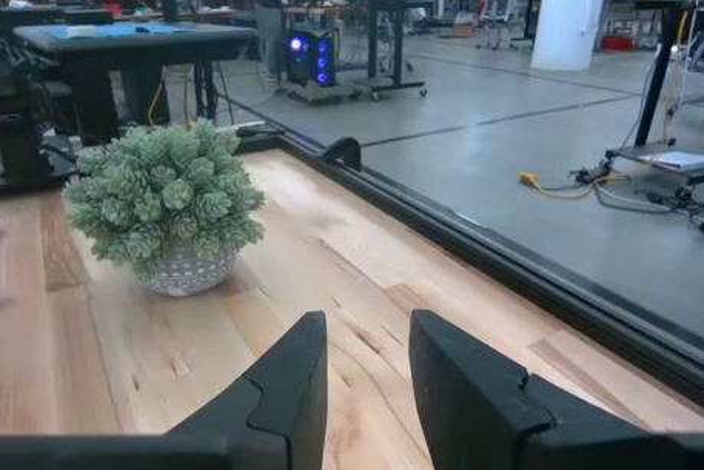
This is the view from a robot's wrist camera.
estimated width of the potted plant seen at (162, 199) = 12.6 cm
